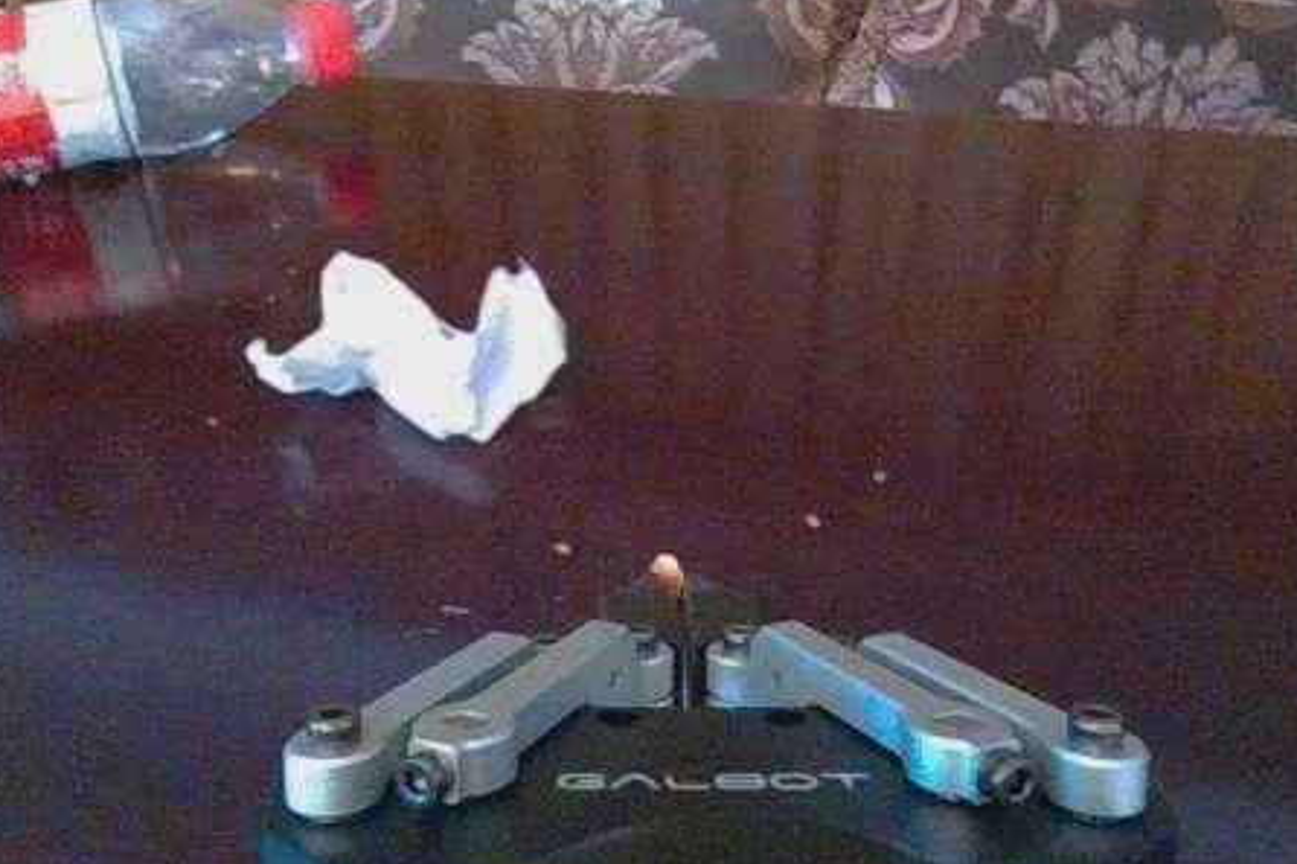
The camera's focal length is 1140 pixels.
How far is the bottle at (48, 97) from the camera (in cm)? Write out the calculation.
Actual size ≈ 5.8 cm
Edge pixels: (36, 5), (58, 166)
Size in pixels = sqrt((58 - 36)^2 + (166 - 5)^2) = 162 px
Distance = focal length * actual size / size in pixels = 1140 * 5.8 / 162 = 40.8 cm
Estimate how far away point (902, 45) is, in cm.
129.8
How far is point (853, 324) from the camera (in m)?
0.32
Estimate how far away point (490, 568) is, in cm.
24.4
